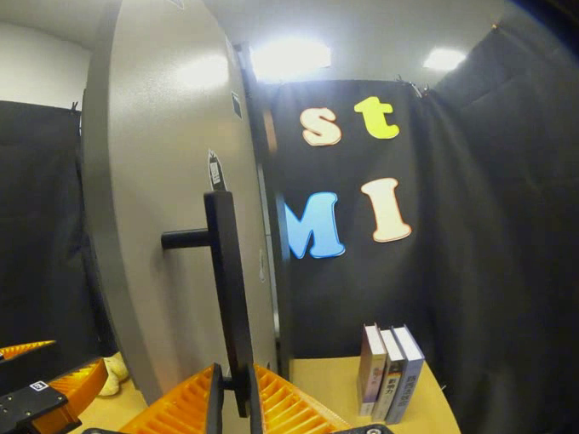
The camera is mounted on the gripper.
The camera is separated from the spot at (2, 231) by 417 mm.
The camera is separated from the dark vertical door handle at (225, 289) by 105 mm.
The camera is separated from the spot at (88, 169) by 84 mm.
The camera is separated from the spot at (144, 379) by 85 mm.
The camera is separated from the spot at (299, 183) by 863 mm.
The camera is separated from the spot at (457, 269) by 744 mm.
